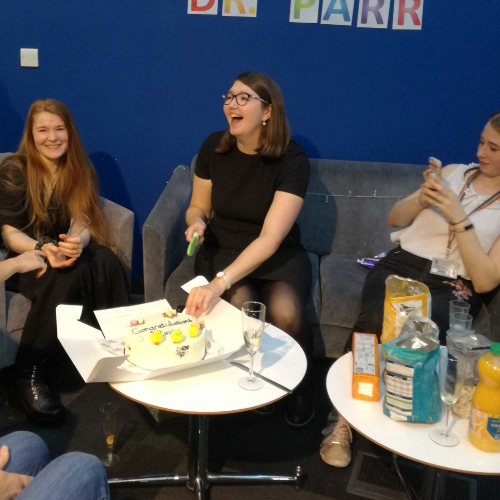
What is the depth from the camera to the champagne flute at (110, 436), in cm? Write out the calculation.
Edge pixels: (108, 402), (110, 466)
True size across the view ≈ 22.2 cm
Apparent size = √((110 - 108)² + (466 - 402)²) = 64 px
Focal length ≈ 620 px
Depth = focal length · true size / apparent size = 620 · 22.2 / 64 = 215.1 cm
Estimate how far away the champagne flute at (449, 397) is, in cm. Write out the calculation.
Edge pixels: (447, 347), (439, 444)
True size across the view ≈ 24.9 cm
Apparent size = √((447 - 439)² + (444 - 347)²) = 97 px
Depth = focal length · true size / apparent size = 620 · 24.9 / 97 = 159.2 cm
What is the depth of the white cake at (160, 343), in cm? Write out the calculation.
Edge pixels: (125, 340), (205, 340)
True size across the view ≈ 21.6 cm
Apparent size = 205 - 125 = 80 px
Depth = focal length · true size / apparent size = 620 · 21.6 / 80 = 167.4 cm
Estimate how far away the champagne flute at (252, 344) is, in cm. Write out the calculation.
Edge pixels: (254, 301), (250, 389)
True size across the view ≈ 23.8 cm
Apparent size = √((254 - 250)² + (389 - 301)²) = 88 px
Depth = focal length · true size / apparent size = 620 · 23.8 / 88 = 167.7 cm
